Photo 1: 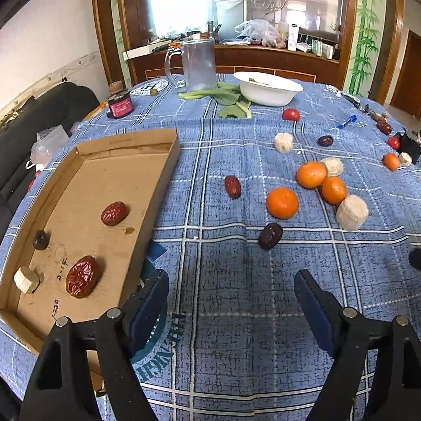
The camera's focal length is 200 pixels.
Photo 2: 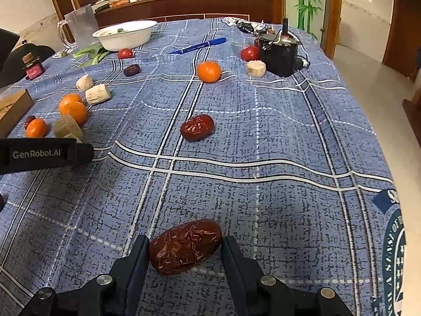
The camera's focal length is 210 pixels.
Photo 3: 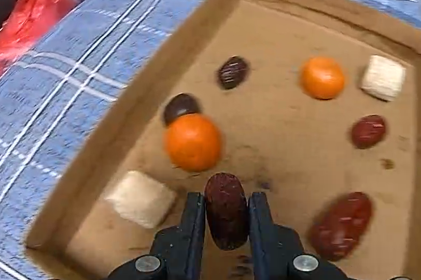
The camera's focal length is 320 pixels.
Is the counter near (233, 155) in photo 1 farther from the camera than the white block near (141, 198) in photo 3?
Yes.
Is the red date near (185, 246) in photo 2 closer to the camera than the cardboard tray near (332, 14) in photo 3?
Yes.
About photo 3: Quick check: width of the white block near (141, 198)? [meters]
About 0.031 m.
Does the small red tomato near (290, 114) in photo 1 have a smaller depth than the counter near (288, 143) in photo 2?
No.
